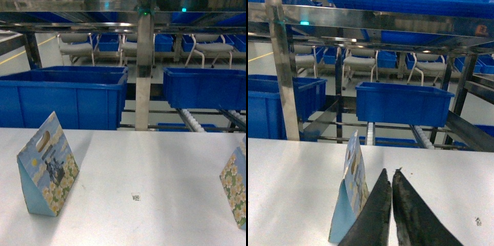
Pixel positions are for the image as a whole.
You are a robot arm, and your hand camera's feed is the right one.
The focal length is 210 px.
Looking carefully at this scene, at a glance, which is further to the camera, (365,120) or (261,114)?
(365,120)

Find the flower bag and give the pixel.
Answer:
(352, 177)

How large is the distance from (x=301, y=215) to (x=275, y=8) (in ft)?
1.424

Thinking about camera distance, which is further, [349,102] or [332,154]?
[349,102]

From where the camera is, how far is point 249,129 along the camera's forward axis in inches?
26.27

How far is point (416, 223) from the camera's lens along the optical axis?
0.065 metres

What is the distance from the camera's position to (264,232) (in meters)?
0.351

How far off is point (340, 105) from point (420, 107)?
54.1cm

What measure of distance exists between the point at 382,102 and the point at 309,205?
67.0 centimetres

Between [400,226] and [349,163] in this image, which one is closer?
[400,226]

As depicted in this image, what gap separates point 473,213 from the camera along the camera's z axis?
409 millimetres

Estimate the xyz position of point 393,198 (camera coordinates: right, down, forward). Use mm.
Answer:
(10, 34, 91)

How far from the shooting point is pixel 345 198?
0.282 m

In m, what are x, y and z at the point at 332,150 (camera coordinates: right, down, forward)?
(-0.106, 0.078, 0.567)

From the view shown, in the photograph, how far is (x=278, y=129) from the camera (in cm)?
67.0

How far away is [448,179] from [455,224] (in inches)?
4.91

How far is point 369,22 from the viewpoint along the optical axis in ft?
1.437

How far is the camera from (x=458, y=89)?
4.021 feet
